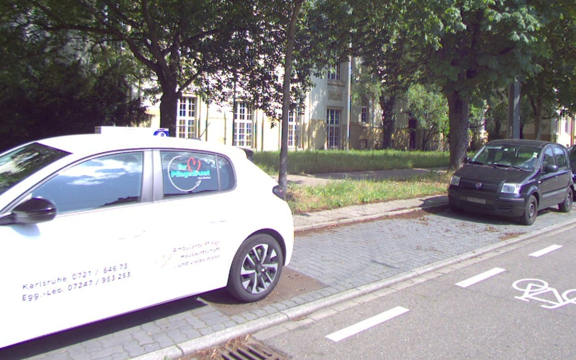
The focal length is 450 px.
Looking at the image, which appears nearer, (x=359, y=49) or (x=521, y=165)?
(x=521, y=165)

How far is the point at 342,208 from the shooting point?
8637 mm

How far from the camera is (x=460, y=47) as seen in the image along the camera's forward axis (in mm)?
14488

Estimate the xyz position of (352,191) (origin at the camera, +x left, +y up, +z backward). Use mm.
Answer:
(-1540, -251, -10631)

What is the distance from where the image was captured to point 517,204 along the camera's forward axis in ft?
26.3

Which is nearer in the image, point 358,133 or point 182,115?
point 182,115

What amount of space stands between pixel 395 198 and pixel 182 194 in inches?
291

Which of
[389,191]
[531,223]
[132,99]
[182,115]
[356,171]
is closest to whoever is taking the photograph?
[531,223]

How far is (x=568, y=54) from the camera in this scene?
19.9 metres

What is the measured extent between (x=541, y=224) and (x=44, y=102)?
14788 mm

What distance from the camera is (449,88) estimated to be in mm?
13697

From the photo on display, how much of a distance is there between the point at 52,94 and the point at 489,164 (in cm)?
1484

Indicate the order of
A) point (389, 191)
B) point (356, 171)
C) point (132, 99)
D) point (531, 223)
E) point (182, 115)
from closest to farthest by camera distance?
point (531, 223)
point (389, 191)
point (356, 171)
point (132, 99)
point (182, 115)

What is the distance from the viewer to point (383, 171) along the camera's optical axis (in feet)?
54.3

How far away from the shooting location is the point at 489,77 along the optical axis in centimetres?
1281

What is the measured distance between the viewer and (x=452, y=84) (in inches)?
541

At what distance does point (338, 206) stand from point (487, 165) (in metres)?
3.02

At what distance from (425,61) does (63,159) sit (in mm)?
16064

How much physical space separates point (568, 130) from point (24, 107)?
2303 inches

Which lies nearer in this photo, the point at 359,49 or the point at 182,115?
the point at 359,49

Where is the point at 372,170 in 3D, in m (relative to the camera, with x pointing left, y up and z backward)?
(-3.21, 0.38, -16.97)

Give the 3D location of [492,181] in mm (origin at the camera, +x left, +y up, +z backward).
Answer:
(-3754, -25, -8197)

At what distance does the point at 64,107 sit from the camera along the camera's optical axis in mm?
17148
